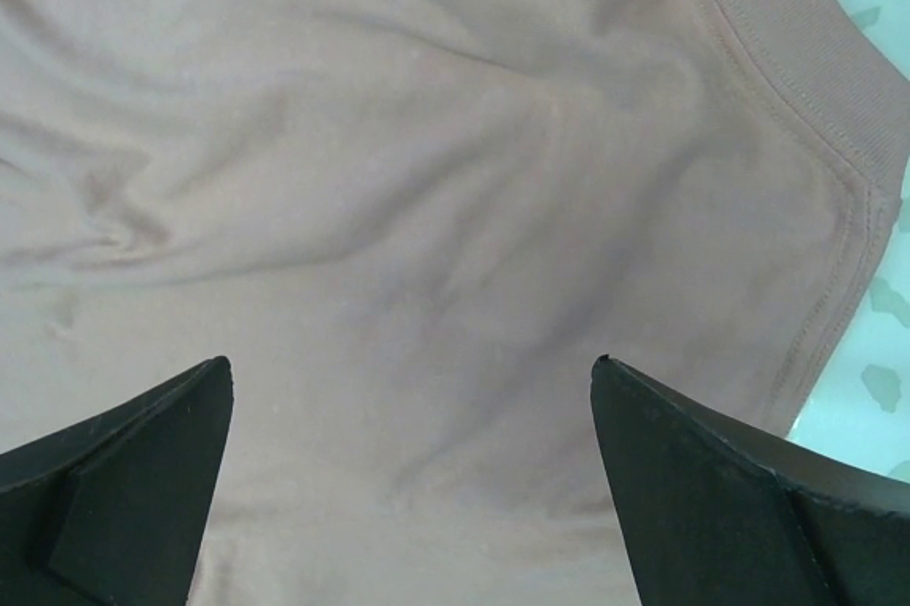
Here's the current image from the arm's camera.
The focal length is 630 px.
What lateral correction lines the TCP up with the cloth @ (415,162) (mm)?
Around 1 millimetre to the right.
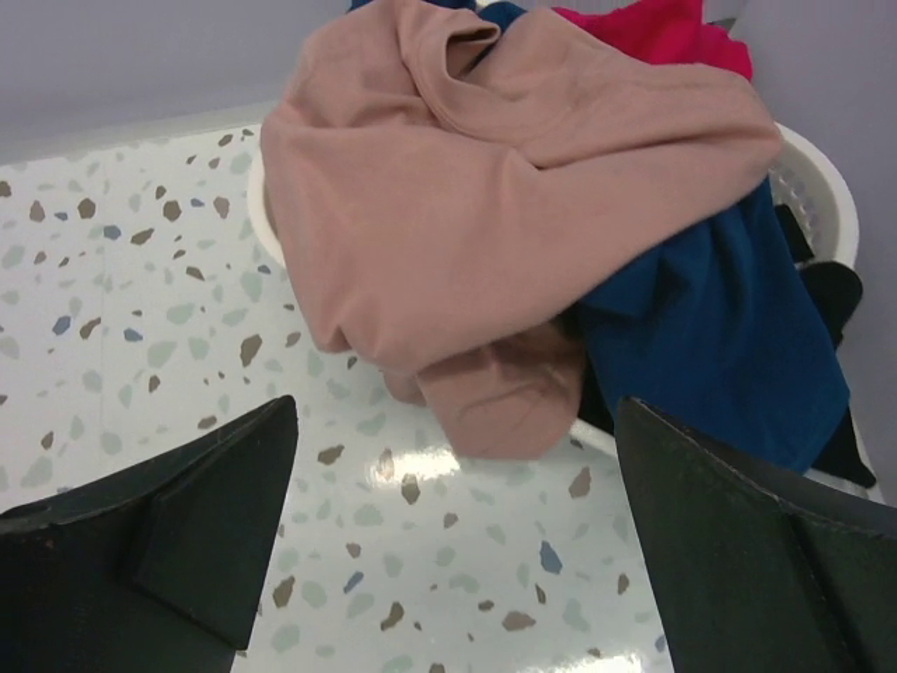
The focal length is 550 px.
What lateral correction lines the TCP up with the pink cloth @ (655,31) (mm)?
Around 111 millimetres to the right.
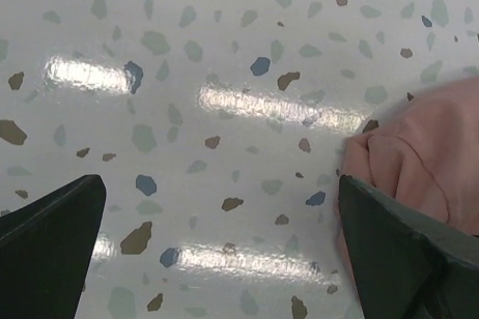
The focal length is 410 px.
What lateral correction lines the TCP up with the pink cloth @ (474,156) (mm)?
Around 159 millimetres to the right.
